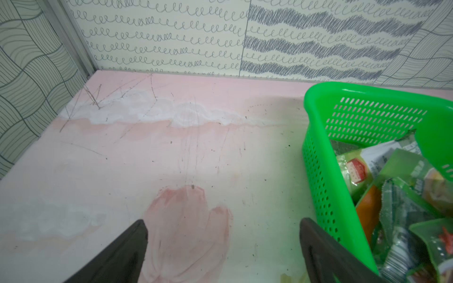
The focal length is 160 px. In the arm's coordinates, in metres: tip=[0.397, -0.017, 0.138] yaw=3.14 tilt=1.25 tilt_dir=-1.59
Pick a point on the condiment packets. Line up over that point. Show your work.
Condiment packets: at (397, 203)
Where the gripper would land: (218, 262)
Offset right in the image ≈ 0.167 m
Offset up in the image ≈ 0.031 m
Image right, in the arm's axes = (cos(yaw), sin(yaw)) = (cos(3.14), sin(3.14)) = (-1.000, 0.002)
Image up, in the arm's axes = (-sin(yaw), cos(yaw)) = (-0.002, -1.000)
Move = offset right × image right + offset up × image up = 0.167 × (-1.000, 0.002) + 0.031 × (-0.002, -1.000) = (-0.167, -0.031) m
New position = tip + move = (0.397, -0.017) + (-0.167, -0.031) = (0.230, -0.048) m
Length of the move = √((-0.167)² + (-0.031)²) = 0.170 m
Lined up before moving (within 0.02 m)? 0.170 ≥ 0.02, so no
